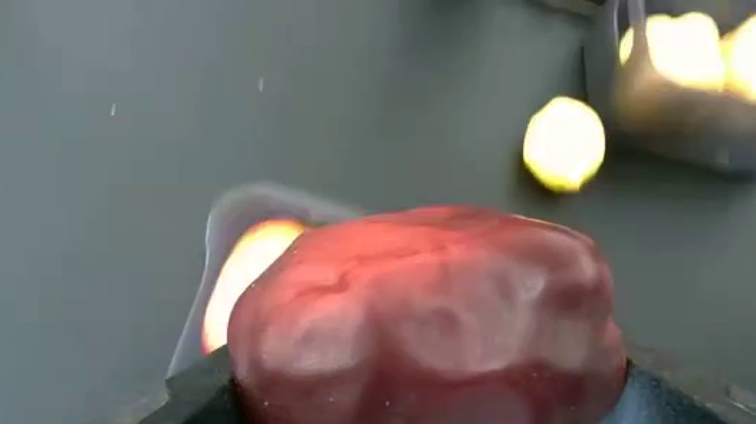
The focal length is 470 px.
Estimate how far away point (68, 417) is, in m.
0.25
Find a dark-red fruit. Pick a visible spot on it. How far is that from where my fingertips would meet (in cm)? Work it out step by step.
Where the fingertips would meet: pixel (431, 344), depth ≈ 11.0 cm
Dark-red fruit: pixel (418, 358), depth ≈ 6.6 cm
Ahead = object depth − fingertip depth = 6.6 − 11.0 = -4.4 cm
Right of the fingertips ≈ -0.6 cm
Down from the fingertips ≈ -0.5 cm
Straight-line distance = √(ahead² + right² + down²) = √((-4.4)² + (-0.6)² + (-0.5)²) = 4.5 cm
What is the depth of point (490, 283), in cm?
6.9
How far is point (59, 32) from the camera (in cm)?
33.0
